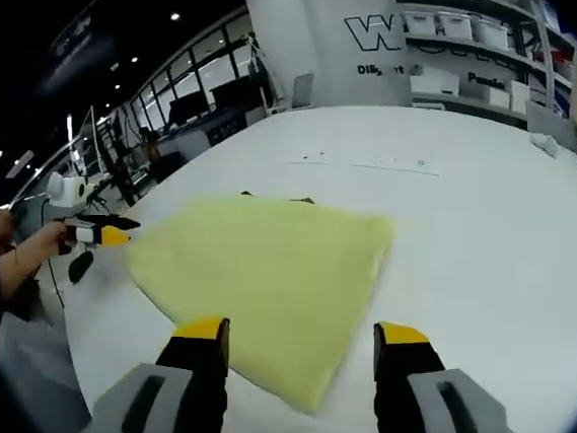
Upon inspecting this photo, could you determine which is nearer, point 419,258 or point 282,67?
point 419,258

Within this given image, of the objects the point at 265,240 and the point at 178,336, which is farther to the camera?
the point at 265,240

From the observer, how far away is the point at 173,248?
0.937 ft

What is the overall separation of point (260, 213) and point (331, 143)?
0.279 m

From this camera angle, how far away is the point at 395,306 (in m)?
0.148

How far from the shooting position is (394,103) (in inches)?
76.57

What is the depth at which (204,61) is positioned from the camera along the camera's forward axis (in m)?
3.029

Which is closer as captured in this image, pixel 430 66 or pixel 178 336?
pixel 178 336

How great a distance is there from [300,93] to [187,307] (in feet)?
7.183

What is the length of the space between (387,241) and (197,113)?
297.2 centimetres

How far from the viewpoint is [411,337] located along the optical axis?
0.077 m

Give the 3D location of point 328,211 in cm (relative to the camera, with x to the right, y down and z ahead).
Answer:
(5.0, -0.6, 26.5)

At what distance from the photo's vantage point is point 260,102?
7.608 feet

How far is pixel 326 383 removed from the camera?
4.47 inches

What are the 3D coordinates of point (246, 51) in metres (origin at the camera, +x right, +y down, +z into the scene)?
(-0.702, -2.711, 2.676)

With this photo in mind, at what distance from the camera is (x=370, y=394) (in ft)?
0.323

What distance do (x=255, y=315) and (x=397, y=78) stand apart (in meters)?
2.564

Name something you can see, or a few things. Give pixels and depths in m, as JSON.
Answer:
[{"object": "thin white strip", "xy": [365, 164], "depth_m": 0.352}, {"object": "dark template", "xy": [308, 201], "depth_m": 0.294}]
